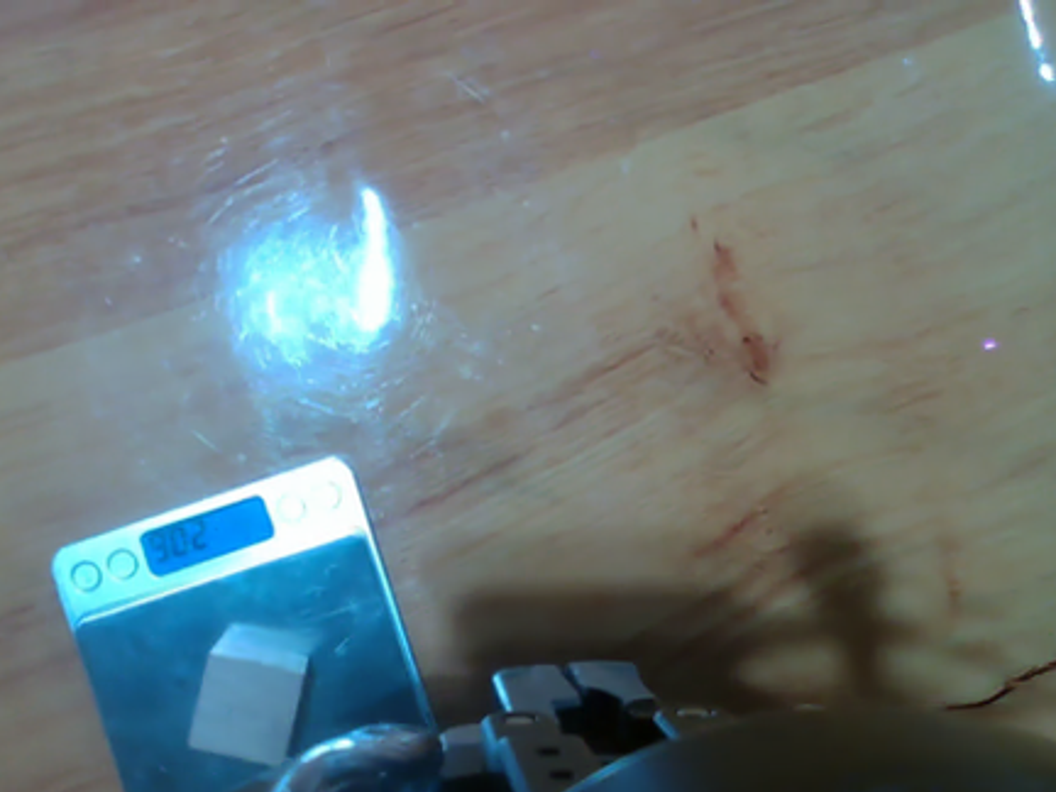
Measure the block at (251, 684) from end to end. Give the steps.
True size ≈ 4.2 cm
Endpoints: (236, 756), (264, 629)
Size in the image = √((264 − 236)² + (756 − 629)²) = 130 px
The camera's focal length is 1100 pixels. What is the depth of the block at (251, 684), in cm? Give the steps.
Distance from the camera = focal length × true size ÷ size in the image = 1100 × 4.2 ÷ 130 = 35.5 cm
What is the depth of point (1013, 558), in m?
0.38
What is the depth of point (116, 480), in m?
0.38
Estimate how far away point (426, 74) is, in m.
0.38
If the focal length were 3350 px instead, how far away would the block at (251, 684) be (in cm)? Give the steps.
Distance from the camera = focal length × true size ÷ size in the image = 3350 × 4.2 ÷ 130 = 108.2 cm
